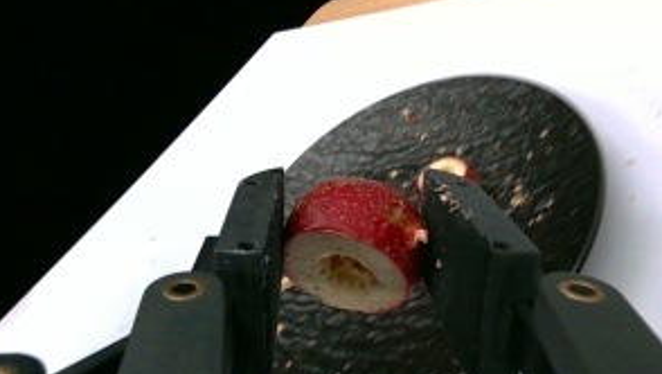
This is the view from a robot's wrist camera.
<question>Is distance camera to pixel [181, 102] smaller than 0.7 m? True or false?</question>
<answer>false</answer>
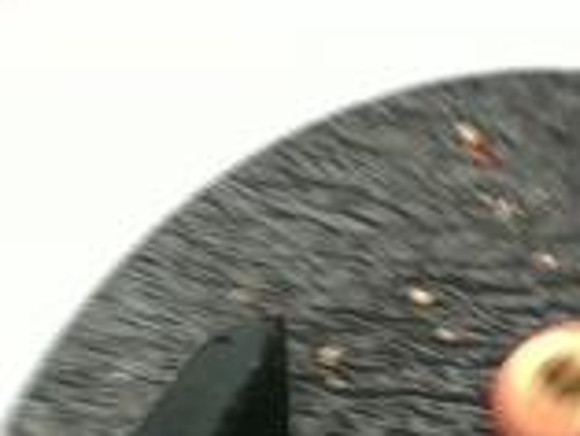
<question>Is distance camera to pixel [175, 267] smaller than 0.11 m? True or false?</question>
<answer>false</answer>
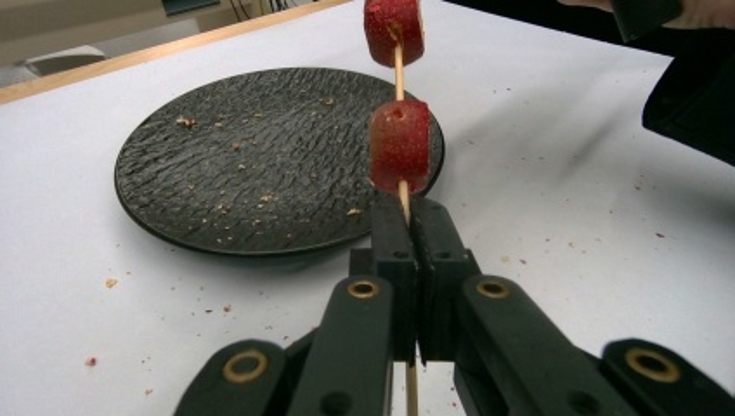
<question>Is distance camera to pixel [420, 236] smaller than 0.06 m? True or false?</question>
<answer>false</answer>
